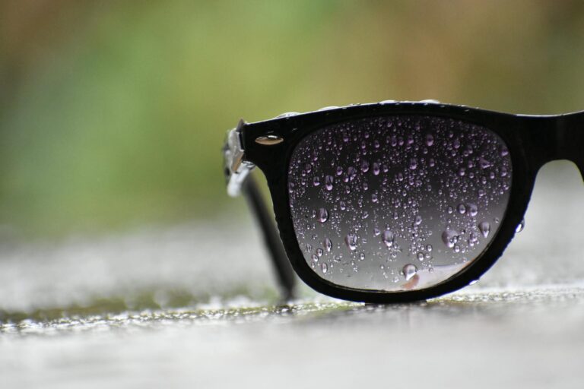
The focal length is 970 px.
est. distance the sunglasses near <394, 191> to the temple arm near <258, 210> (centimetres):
9.4
